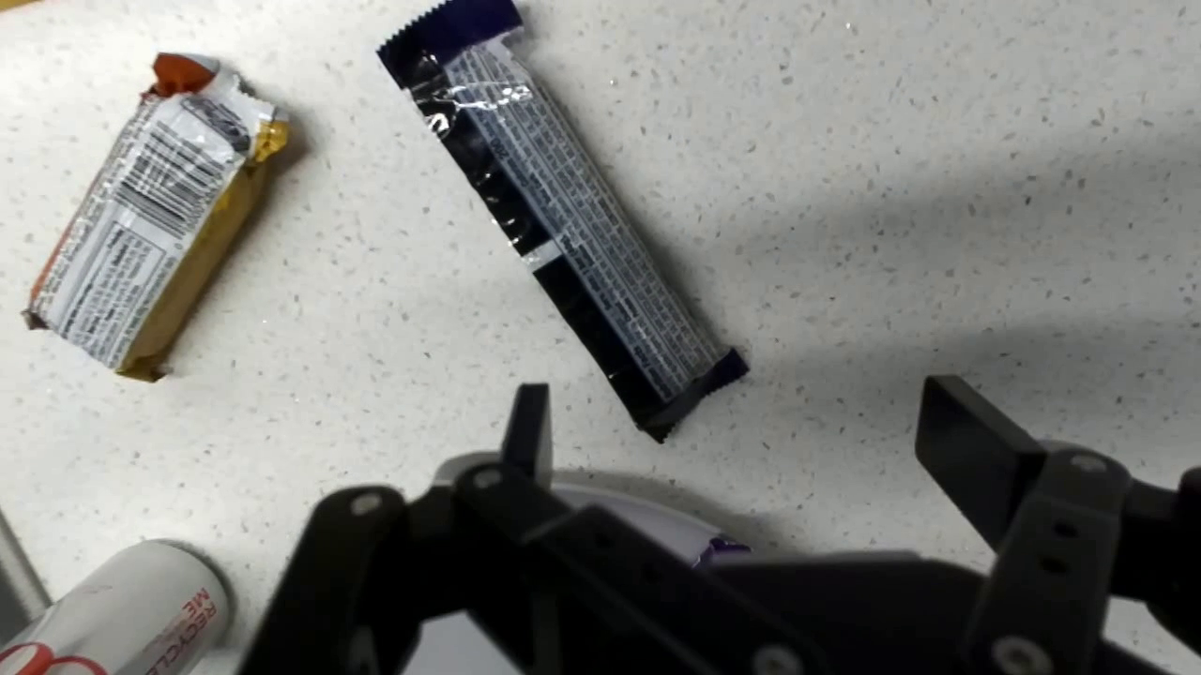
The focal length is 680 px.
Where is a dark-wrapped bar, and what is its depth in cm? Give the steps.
Location: (563, 226)
Endpoints: (513, 248), (607, 182)
Apparent size = √((607 - 513)² + (248 - 182)²) = 115 px
Actual size ≈ 3.8 cm
Distance = focal length · actual size / apparent size = 680 · 3.8 / 115 = 22.5 cm
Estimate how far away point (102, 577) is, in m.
0.27
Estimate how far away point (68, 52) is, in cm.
23.4
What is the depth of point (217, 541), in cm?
29.6
